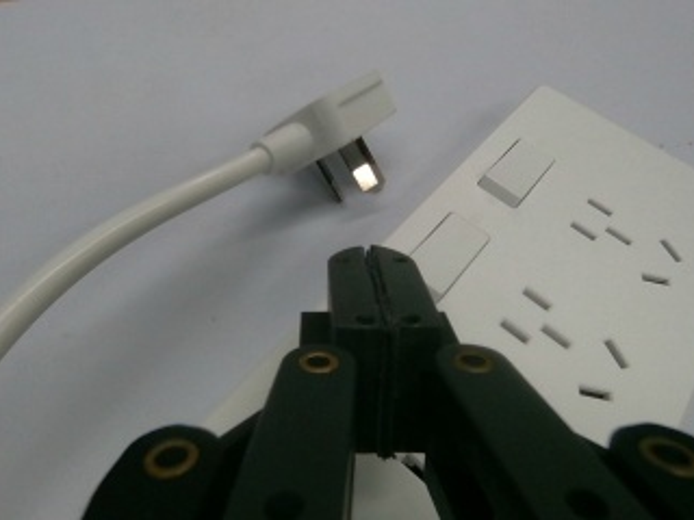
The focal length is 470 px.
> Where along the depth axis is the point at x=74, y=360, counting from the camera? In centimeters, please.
12.8 centimeters.
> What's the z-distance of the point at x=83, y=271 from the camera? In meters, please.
0.099 meters.
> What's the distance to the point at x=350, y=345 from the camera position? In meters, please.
0.078 meters.
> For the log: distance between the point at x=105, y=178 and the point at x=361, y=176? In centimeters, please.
9.0 centimeters.
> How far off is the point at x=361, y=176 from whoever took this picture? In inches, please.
6.2 inches.
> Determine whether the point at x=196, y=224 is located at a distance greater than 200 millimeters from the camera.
No.
